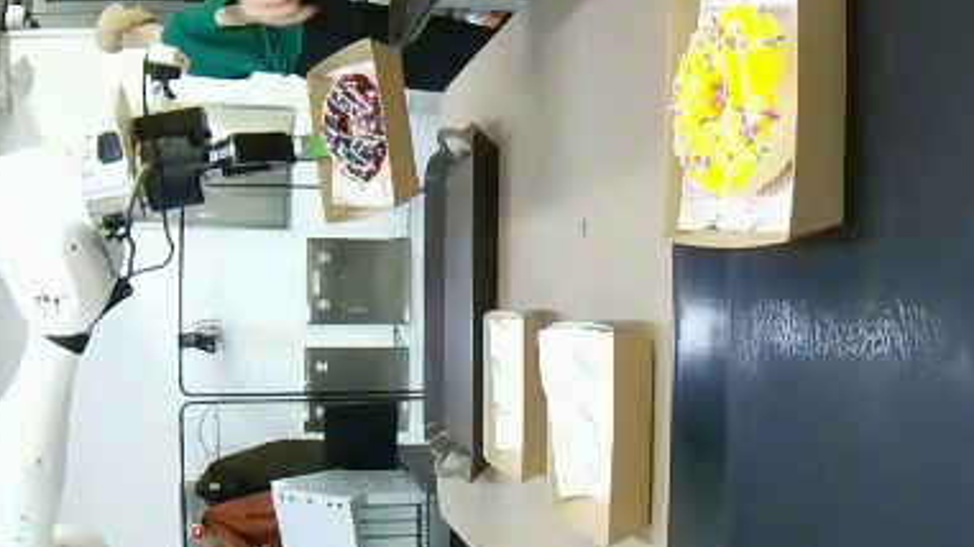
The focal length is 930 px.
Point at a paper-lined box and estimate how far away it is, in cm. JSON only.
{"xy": [594, 364], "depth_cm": 62.5}
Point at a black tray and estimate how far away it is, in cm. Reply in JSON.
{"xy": [888, 423], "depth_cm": 35.8}
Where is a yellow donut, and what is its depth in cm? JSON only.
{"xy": [734, 75], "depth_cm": 40.8}
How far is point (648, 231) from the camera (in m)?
0.602
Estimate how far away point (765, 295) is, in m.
0.450
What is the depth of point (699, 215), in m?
0.457
